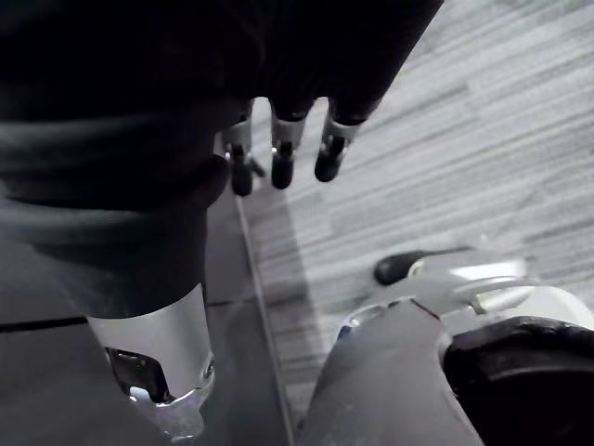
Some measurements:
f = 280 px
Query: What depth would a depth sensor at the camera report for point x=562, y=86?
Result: 0.468 metres
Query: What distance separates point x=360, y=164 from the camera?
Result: 0.613 metres
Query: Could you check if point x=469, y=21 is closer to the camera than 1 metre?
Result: yes
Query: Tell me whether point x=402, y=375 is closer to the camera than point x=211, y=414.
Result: yes
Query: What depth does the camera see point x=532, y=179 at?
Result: 0.480 metres
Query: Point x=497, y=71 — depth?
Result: 0.516 metres
